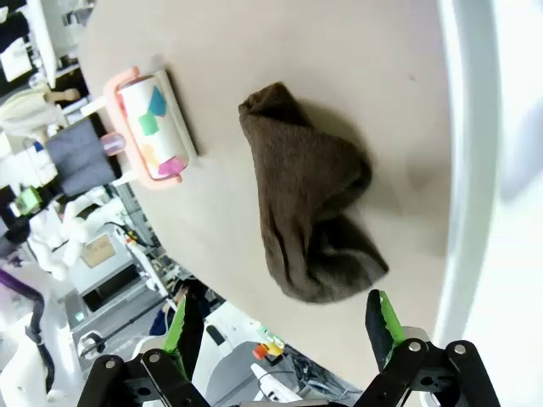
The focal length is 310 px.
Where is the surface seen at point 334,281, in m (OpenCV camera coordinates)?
(0.044, 0.049, 0.207)

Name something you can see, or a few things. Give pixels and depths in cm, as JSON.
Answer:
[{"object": "cloth", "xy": [306, 212], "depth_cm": 18.2}, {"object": "table", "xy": [297, 51], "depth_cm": 16.6}]

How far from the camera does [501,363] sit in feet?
0.510

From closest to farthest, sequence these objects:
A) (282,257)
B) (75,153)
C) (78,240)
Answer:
(282,257) < (75,153) < (78,240)

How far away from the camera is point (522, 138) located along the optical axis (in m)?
0.097

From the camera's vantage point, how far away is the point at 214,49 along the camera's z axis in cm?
21.9

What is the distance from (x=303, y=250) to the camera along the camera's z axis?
19.5 cm

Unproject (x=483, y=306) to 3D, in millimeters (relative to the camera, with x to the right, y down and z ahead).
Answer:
(132, 60, 153)

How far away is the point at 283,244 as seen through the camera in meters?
0.203

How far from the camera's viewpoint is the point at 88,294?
4784mm

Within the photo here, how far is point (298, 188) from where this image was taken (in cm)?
18.0

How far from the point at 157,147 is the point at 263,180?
158 mm

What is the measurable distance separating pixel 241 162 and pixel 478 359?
24.3 centimetres

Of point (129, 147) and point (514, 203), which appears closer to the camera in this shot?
point (514, 203)

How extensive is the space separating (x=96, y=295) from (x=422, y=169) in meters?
5.903

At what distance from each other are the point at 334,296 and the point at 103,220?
76.31 inches

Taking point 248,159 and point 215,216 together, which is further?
point 215,216

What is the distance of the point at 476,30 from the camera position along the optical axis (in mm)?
79
